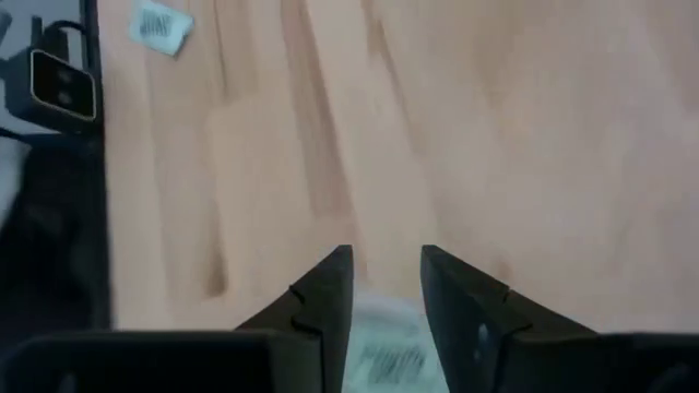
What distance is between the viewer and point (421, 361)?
0.608 feet

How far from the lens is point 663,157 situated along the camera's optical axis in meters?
0.183

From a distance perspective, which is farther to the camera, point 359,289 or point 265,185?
point 265,185

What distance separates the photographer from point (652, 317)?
173mm

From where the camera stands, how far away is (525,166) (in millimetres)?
200

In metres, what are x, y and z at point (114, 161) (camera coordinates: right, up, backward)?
(-0.185, 0.030, -0.276)

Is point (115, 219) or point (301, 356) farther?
point (115, 219)

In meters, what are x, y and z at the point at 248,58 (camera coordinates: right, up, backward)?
(-0.075, 0.104, -0.260)

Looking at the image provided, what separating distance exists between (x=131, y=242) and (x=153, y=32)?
0.557ft

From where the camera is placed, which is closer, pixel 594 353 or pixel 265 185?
pixel 594 353

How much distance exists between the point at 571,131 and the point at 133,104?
0.310m

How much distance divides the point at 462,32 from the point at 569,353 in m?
0.222

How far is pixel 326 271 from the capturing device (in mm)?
86

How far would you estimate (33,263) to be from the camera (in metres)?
0.278

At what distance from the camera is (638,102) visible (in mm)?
190

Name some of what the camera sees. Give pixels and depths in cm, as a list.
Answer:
- pale printed sachet (384, 332): 19.9 cm

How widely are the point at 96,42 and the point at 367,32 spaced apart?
0.240m

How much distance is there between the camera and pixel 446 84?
0.719 feet
